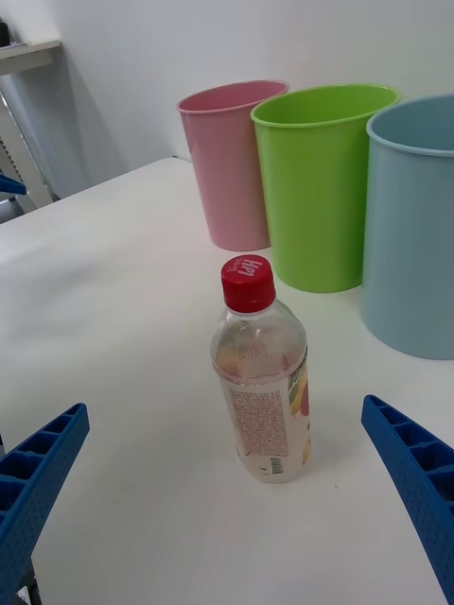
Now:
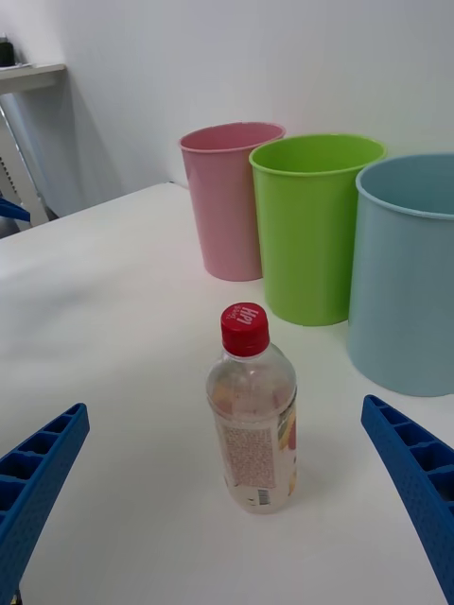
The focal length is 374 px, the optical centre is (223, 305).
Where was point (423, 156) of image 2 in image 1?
[440, 97]
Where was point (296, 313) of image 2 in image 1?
[307, 279]
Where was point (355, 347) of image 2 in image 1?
[369, 311]
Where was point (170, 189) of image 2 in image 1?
[174, 163]
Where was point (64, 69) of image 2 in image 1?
[60, 45]
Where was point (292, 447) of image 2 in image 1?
[305, 413]
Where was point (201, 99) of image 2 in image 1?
[201, 64]
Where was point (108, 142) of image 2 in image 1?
[109, 120]
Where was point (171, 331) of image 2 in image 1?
[178, 304]
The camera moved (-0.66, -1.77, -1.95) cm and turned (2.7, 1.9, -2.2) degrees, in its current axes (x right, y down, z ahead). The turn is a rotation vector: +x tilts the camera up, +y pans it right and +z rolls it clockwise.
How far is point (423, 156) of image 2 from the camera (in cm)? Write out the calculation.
Match in image 1: (440, 97)
Lens distortion: too large to triangulate
Depth by eye ≈ 39.5 cm
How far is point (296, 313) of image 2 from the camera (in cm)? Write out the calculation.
Match in image 1: (307, 279)
Lens distortion: small
With the camera's turn undone = (307, 279) rotated by (-2.7, -1.9, 2.2) degrees = (295, 300)
Shift in y = 300 - 313 = -13 px
Pixels from centre = 300 - 305 = -5 px
Depth = (focal length · move down - pixels from centre · move ahead) / shift = (374 · (-1.77) - (-5) · (-1.95)) / (-13) = (-661.98 - 9.75) / (-13) = -671.73 / (-13) = 51.7 cm
